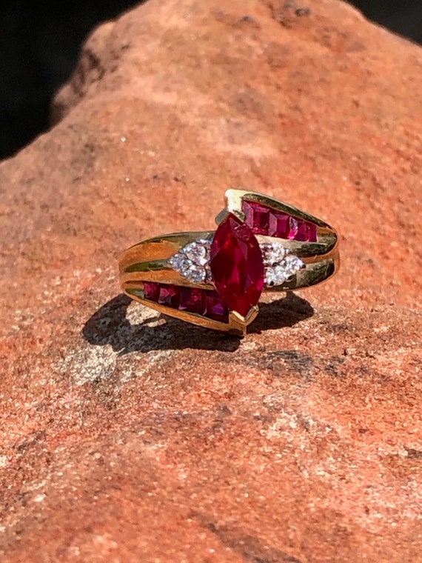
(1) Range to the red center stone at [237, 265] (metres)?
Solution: 0.096 metres.
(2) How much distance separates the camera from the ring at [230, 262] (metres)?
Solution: 0.096 metres.
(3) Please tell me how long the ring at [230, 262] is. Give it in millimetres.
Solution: 21 millimetres.
